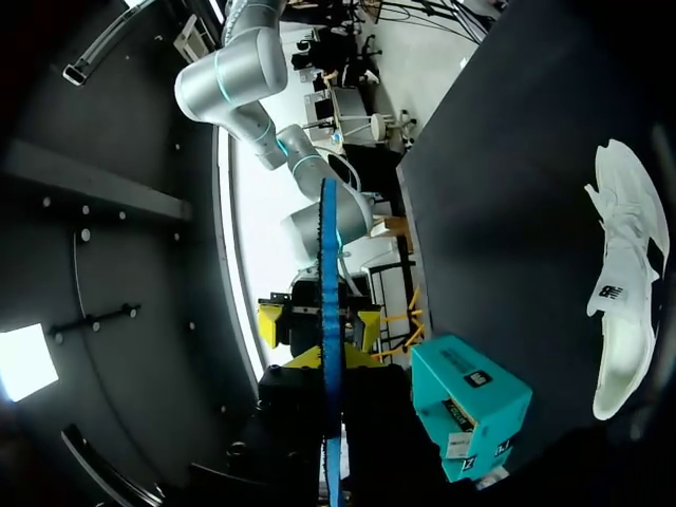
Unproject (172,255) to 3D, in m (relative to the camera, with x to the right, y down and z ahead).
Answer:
(-2.313, -0.055, 2.549)

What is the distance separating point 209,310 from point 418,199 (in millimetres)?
3137

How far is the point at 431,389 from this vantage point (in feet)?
2.13

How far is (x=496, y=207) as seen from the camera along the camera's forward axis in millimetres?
364

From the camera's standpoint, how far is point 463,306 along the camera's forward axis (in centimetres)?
57.2

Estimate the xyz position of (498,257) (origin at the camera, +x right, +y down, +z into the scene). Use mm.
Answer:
(349, -4, 390)

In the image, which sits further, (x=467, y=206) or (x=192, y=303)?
(x=192, y=303)

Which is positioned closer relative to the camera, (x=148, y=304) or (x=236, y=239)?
(x=148, y=304)

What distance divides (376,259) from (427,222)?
247.0 cm

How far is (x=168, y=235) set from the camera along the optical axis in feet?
8.17

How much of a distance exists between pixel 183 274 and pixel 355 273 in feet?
8.40

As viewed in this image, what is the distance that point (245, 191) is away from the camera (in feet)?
10.17

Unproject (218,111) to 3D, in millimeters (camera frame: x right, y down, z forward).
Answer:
(-193, -241, 268)

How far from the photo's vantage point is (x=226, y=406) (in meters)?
2.84

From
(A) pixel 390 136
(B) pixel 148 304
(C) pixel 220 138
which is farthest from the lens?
(C) pixel 220 138

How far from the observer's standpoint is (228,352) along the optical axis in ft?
9.46

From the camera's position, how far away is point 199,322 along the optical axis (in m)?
2.80

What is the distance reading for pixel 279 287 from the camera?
124.14 inches

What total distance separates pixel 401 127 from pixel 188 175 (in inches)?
121.95

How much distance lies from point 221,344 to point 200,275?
108.7 cm

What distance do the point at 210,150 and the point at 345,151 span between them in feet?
7.89

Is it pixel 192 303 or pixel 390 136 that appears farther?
pixel 192 303

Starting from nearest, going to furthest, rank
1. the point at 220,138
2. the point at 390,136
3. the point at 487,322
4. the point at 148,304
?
the point at 487,322, the point at 148,304, the point at 390,136, the point at 220,138
